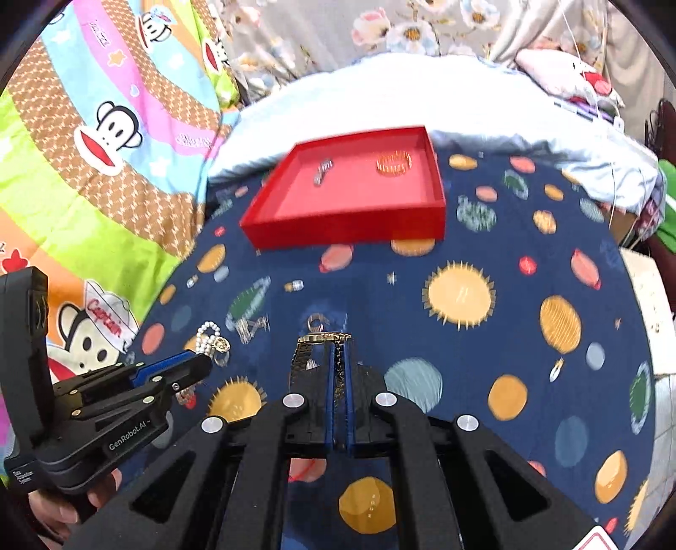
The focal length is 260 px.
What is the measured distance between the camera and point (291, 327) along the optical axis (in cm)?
25.4

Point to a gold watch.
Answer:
[322,338]

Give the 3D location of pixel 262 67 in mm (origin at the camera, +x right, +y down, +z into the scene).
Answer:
(-362, -1013, 870)

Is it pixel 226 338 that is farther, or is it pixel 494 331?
pixel 226 338

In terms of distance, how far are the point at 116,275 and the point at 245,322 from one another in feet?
1.015

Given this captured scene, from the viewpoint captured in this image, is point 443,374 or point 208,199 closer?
point 443,374

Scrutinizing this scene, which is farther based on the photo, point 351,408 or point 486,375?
point 486,375

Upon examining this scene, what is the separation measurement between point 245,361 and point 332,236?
0.542 ft

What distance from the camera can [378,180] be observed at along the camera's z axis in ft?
1.209

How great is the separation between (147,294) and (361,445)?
19.15 inches

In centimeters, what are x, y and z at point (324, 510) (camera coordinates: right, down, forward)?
(-1.2, 17.1, 14.4)

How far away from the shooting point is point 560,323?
0.176m

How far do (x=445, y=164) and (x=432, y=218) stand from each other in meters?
0.183

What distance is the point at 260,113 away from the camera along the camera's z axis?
0.732 metres

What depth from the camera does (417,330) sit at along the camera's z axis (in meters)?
0.218

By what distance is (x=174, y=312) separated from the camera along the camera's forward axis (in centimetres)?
31.7

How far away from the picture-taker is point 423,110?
0.443m

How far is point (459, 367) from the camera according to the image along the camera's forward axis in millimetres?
188
